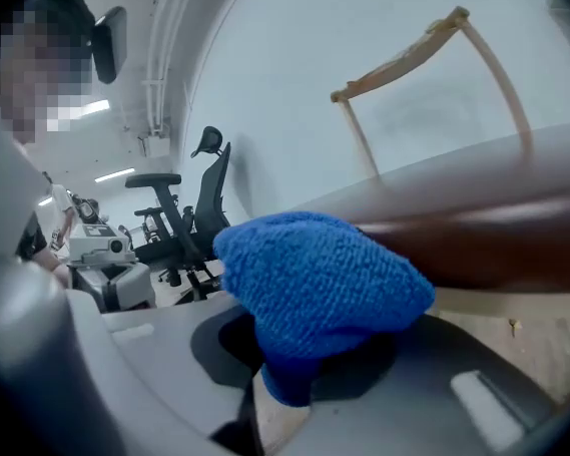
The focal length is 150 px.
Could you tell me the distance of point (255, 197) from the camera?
1030 mm

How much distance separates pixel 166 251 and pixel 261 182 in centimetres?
63.2

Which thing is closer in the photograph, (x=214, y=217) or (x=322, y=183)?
(x=322, y=183)

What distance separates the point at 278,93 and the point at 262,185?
20.72 inches

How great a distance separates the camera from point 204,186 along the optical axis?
1.06 metres

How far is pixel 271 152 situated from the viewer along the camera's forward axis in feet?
2.49

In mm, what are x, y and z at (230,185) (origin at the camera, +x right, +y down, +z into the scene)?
(-474, -360, 1259)

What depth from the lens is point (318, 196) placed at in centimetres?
65.2

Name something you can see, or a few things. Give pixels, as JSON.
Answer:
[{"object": "seat", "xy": [524, 216]}, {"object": "cloth", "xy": [319, 277]}]

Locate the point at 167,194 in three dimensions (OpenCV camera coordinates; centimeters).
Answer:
(-50.7, -13.2, 56.3)

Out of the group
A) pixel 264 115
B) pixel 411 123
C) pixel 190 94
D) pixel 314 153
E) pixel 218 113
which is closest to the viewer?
pixel 411 123

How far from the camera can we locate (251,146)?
2.851 ft

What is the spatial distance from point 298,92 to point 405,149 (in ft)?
1.63

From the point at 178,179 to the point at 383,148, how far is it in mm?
829

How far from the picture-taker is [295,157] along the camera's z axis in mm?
663

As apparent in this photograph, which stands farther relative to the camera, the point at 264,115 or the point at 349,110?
the point at 264,115

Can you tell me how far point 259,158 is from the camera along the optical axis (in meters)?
0.85

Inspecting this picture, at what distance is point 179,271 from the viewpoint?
0.80 m
